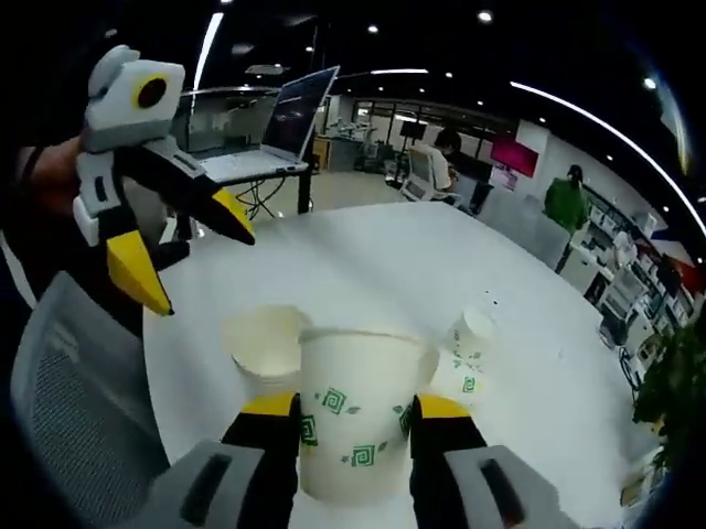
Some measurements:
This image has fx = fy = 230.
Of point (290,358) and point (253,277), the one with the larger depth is point (253,277).
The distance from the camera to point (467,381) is 209 millimeters.
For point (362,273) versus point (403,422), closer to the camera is point (403,422).
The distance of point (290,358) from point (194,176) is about 158 millimeters.
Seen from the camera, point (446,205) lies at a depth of 1047 millimeters.
